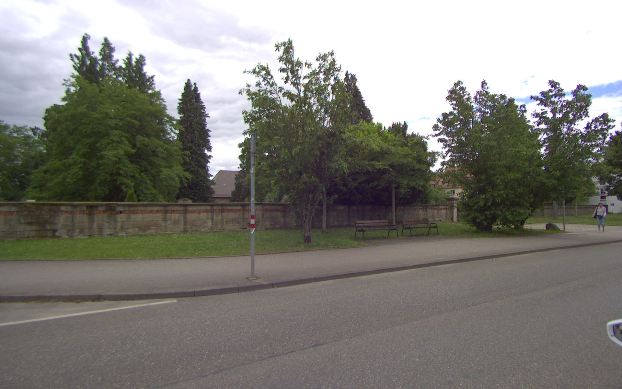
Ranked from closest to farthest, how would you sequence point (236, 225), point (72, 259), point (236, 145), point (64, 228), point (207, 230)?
point (72, 259), point (64, 228), point (207, 230), point (236, 225), point (236, 145)

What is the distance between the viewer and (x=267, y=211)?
53.9ft

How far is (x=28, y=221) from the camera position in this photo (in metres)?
11.2

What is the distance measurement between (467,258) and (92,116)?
3222cm

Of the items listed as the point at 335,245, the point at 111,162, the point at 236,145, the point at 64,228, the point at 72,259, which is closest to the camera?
the point at 72,259

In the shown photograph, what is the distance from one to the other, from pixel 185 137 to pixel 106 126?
19293 mm

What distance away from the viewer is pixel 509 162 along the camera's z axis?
15.2 m

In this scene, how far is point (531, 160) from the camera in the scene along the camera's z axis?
1563 centimetres

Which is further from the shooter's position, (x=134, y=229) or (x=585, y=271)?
(x=134, y=229)

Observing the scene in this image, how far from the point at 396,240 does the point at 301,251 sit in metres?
4.49

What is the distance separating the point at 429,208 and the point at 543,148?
8.11 meters

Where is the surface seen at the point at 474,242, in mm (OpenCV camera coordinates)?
(6063, 1671, 12026)

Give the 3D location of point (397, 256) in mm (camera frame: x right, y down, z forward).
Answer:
(2372, 1629, 9004)

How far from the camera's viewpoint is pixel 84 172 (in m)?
32.2

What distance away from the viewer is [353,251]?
9.79 m

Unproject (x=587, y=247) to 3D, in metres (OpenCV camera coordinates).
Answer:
(9.70, 1.73, 11.29)

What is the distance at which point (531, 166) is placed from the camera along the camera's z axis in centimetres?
1524

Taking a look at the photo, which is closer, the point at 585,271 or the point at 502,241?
the point at 585,271

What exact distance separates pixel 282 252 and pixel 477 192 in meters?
11.2

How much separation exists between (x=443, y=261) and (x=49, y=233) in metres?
13.5

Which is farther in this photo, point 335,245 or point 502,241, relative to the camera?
point 502,241

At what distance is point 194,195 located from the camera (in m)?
48.9

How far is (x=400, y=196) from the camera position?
22.2m
